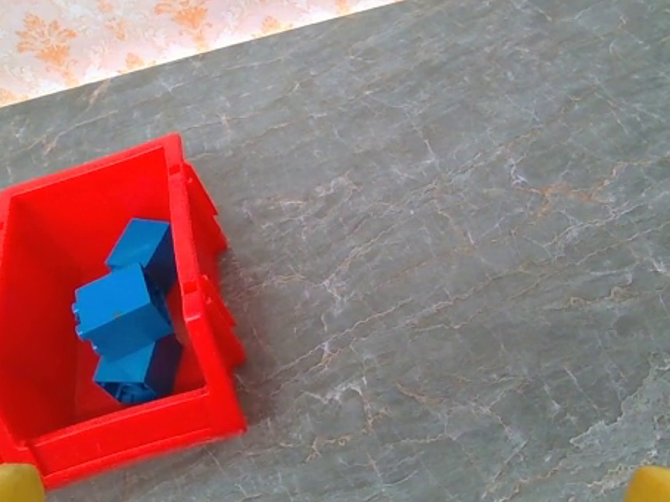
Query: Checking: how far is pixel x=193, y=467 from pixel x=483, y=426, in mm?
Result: 157
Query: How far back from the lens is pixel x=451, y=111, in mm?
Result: 434
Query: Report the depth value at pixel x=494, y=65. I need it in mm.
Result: 456
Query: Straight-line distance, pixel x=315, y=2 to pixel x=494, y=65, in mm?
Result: 199
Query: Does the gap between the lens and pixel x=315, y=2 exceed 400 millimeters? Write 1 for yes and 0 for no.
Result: 1
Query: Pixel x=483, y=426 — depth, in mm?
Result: 289
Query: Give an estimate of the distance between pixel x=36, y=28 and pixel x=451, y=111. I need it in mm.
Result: 402
